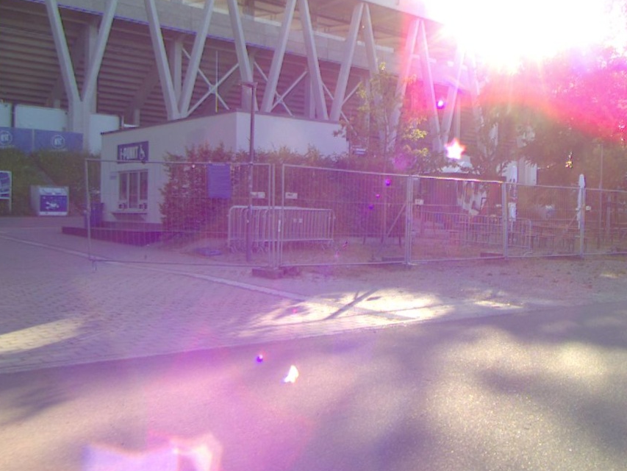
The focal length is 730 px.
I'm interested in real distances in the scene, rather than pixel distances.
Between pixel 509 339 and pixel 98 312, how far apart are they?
470 centimetres

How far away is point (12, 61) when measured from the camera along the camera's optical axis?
65.4 metres

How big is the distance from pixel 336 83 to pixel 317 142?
48.1 meters

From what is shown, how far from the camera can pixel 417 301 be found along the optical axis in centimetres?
1042

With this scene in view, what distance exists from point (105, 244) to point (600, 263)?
1272cm

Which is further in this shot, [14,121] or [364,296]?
[14,121]

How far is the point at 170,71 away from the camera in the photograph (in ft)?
192

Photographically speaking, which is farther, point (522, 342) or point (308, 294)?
point (308, 294)

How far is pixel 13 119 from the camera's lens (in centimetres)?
5254

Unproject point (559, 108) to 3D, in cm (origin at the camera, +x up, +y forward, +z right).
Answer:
(703, 4137, 1418)

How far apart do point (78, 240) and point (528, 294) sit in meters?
13.7

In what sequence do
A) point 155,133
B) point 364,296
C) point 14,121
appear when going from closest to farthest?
1. point 364,296
2. point 155,133
3. point 14,121

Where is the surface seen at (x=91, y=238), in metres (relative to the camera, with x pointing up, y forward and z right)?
(-0.08, 21.67, -6.46)

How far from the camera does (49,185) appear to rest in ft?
136

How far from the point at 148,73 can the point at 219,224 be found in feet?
183

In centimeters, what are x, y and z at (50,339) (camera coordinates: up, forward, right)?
(-96, 714, -251)

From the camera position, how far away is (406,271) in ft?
47.6

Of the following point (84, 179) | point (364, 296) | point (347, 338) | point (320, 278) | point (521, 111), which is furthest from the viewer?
point (84, 179)

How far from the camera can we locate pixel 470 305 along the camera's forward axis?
1005 cm

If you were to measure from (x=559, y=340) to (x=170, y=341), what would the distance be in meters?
4.01

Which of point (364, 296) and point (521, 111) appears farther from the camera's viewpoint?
point (521, 111)

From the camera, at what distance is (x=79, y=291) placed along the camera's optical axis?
10.4 meters

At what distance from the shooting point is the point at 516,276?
555 inches
